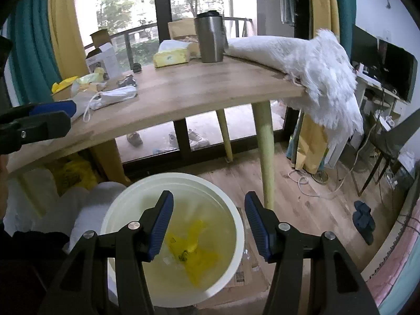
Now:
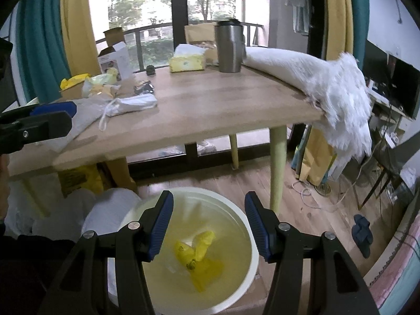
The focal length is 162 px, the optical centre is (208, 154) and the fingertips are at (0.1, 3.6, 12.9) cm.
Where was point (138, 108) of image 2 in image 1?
[119, 99]
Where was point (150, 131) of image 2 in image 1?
[130, 116]
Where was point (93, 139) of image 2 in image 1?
[78, 129]
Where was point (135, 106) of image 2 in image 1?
[116, 97]
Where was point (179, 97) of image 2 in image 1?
[161, 86]
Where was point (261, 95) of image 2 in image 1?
[240, 77]
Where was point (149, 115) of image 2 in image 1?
[130, 104]
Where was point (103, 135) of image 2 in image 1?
[86, 125]
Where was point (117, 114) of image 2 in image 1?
[101, 106]
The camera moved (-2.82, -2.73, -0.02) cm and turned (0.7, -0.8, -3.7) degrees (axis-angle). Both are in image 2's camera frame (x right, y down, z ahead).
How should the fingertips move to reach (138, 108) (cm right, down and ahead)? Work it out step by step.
Match in image 1: (119, 99)
Lens distortion: too large to triangulate
Depth ≈ 25.6 cm
Right of the camera ≈ -12.4 cm
Down from the camera ≈ -8.0 cm
From the fingertips = (right, down, depth) − fingertips = (-12.4, -8.0, 25.6) − (0.1, 3.6, 12.9) = (-12.5, -11.6, 12.7) cm
If I closed now, would that point be between the fingertips? no
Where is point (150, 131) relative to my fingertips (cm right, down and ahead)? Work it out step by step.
Match in image 1: (130, 116)
Lens distortion: too large to triangulate
Depth ≈ 20.3 cm
Right of the camera ≈ -7.7 cm
Down from the camera ≈ -2.9 cm
From the fingertips = (right, down, depth) − fingertips = (-7.7, -2.9, 20.3) − (0.1, 3.6, 12.9) = (-7.8, -6.5, 7.4) cm
If I closed now, would that point be between the fingertips? no
